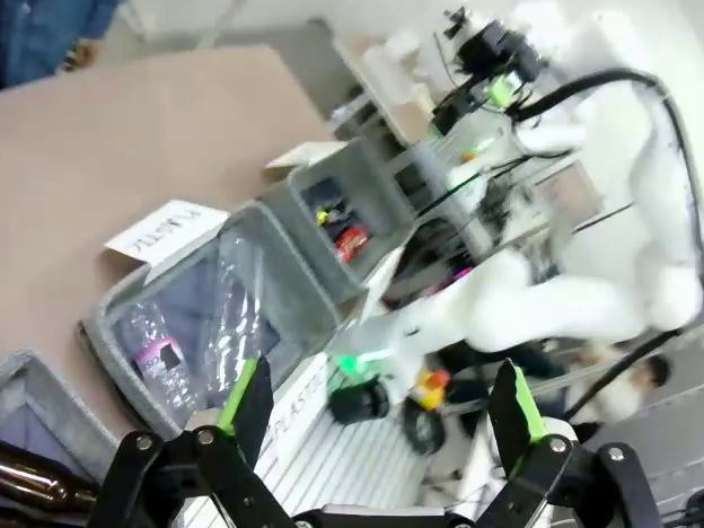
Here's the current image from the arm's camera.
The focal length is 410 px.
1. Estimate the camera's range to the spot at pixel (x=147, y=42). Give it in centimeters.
184.9 cm.
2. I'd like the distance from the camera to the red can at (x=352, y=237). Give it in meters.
0.769 m.
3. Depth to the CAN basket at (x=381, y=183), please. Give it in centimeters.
83.2 cm.
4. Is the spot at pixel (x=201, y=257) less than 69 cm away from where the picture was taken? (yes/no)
Yes.
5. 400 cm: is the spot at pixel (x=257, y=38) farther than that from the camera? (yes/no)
No.
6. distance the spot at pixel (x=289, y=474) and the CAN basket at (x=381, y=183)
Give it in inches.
23.4 in.
